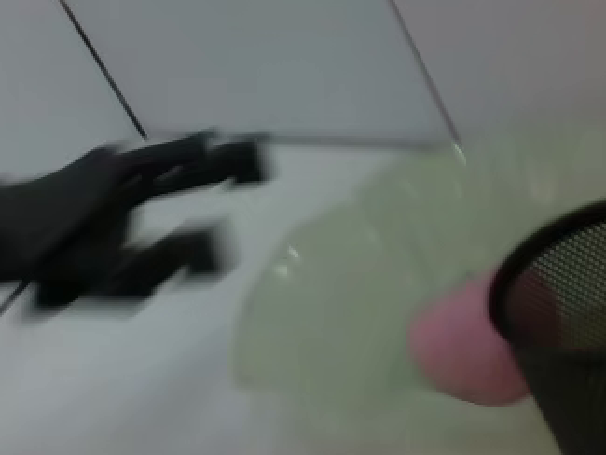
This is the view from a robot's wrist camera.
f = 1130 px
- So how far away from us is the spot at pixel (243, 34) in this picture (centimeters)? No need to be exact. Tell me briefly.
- Seen from the camera, the spot at pixel (243, 34) lies at a depth of 81 cm.
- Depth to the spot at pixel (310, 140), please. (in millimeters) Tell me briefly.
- Looking through the camera, the spot at pixel (310, 140) is about 848 mm away.
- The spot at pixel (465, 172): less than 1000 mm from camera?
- yep
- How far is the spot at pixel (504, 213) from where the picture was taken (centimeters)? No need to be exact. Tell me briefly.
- Measured from the camera, the spot at pixel (504, 213) is 59 cm away.
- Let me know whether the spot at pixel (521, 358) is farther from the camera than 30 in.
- nope
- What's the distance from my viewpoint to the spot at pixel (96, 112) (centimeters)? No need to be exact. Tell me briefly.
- The spot at pixel (96, 112) lies at roughly 102 cm from the camera.
